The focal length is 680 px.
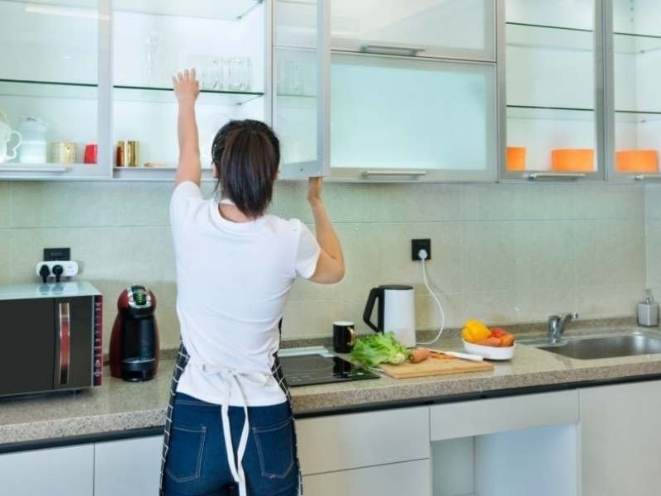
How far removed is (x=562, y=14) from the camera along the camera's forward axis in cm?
270

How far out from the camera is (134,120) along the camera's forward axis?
2.29 metres

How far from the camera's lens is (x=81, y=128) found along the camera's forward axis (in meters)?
2.01

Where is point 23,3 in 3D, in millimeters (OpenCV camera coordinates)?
(-902, -718, 1973)

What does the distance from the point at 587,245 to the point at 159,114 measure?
1.92 m

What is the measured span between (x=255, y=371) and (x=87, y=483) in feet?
1.72

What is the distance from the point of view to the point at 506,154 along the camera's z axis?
252 centimetres

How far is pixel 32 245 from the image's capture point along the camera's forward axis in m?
2.20

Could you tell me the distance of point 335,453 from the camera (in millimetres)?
1953

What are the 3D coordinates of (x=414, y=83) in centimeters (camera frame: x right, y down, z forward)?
(30, -59, 245)

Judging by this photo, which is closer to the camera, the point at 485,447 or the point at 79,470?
the point at 79,470

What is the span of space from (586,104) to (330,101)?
3.84ft

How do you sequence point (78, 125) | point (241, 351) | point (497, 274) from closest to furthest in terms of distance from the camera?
point (241, 351) → point (78, 125) → point (497, 274)

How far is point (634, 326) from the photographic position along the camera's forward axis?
10.1 feet

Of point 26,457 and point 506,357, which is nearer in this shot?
point 26,457

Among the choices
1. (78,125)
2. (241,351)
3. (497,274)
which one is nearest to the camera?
(241,351)

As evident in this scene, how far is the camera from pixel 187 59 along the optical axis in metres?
2.22

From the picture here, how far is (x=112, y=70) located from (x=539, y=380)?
5.36 feet

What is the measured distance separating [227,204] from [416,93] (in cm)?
113

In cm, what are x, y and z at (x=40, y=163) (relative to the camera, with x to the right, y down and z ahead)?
(-83, -24, 193)

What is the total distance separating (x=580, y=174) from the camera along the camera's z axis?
8.56 ft

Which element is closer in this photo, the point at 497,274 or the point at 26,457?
the point at 26,457

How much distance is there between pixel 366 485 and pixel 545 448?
0.75 meters
